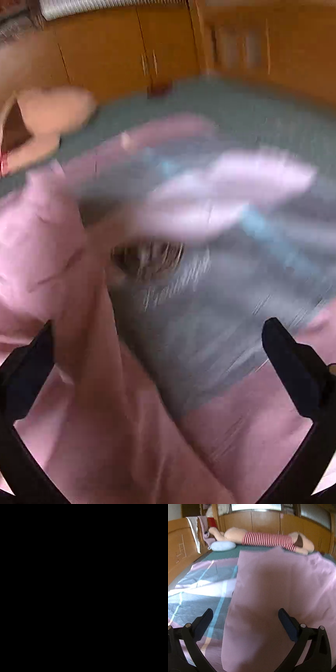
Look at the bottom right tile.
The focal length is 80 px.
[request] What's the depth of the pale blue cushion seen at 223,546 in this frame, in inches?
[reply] 25.9 in
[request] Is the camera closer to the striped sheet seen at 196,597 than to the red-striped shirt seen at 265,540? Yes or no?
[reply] yes
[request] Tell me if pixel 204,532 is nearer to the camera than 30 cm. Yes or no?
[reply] no
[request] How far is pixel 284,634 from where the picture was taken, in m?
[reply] 0.100 m
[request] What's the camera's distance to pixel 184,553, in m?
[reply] 0.407 m
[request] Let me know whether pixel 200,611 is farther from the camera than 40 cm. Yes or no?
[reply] no
